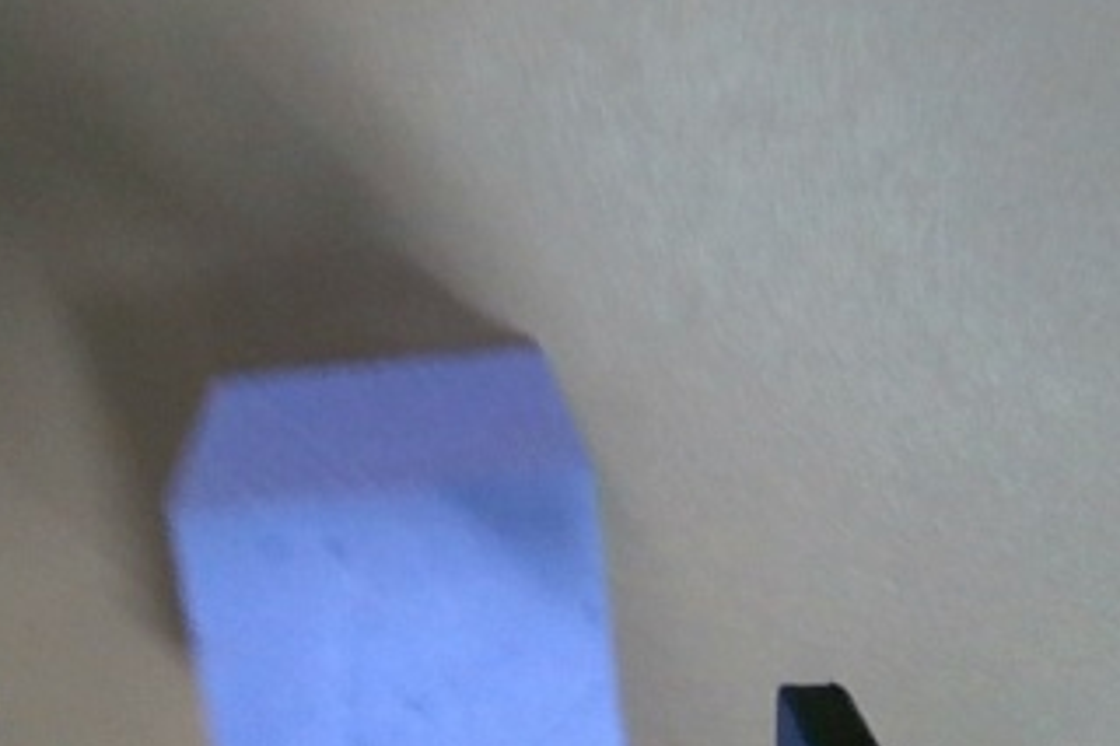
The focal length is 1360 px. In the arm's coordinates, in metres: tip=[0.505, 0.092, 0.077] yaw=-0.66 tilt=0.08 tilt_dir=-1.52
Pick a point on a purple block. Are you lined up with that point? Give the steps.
Purple block: at (386, 541)
Where the gripper would land: (381, 618)
Offset right in the picture ≈ 0.000 m
Offset up in the picture ≈ 0.011 m
Picture right, in the arm's axes = (cos(yaw), sin(yaw)) = (cos(-0.66), sin(-0.66)) = (0.790, -0.613)
Picture up, in the arm's axes = (-sin(yaw), cos(yaw)) = (0.613, 0.790)
Move = offset right * picture right + offset up * picture up = 0.000 * (0.790, -0.613) + 0.011 * (0.613, 0.790) = (0.007, 0.009) m
Target = tip + move = (0.505, 0.092) + (0.007, 0.009) = (0.512, 0.101) m
Distance to move = sqrt(0.007^2 + 0.009^2) = 0.011 m
Lined up (within 0.02 m)? 0.011 < 0.02, so yes
